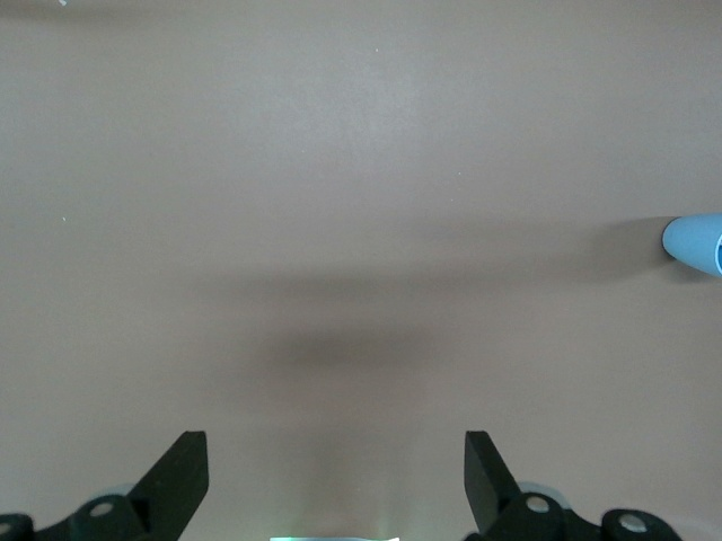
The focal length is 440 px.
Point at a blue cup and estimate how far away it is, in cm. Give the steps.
Location: (693, 237)
Opposite edges: (692, 215), (692, 266)
Size in pixels = 266 - 215 = 51 px
Physical size ~ 6.4 cm
Distance = focal length * physical size / size in pixels = 440 * 6.4 / 51 = 55.2 cm
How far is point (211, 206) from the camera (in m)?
0.548
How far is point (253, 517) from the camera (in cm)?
64.9
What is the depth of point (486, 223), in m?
0.561
